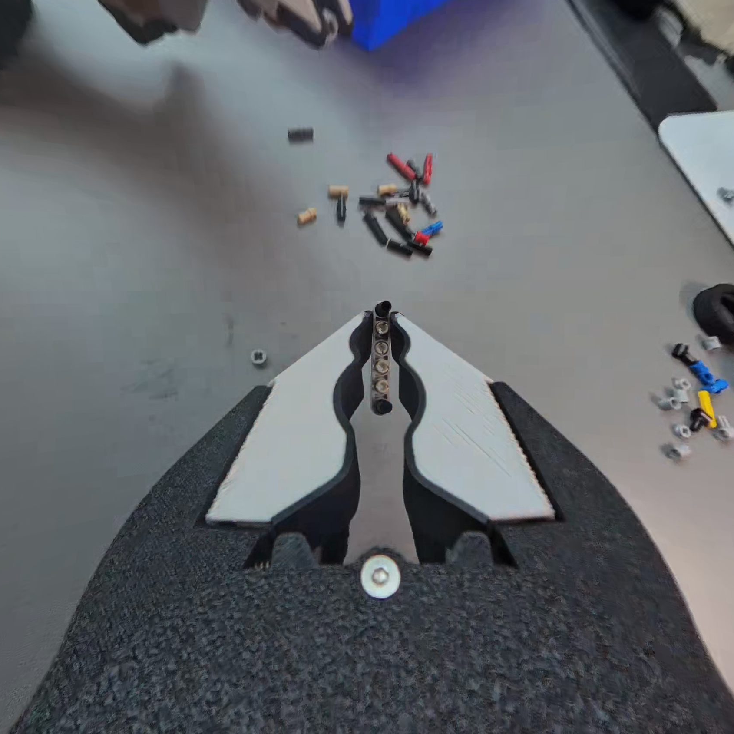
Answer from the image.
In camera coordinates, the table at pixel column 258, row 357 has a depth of 18 centimetres.
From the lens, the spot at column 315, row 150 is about 22 centimetres away.
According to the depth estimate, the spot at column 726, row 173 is 29 centimetres from the camera.
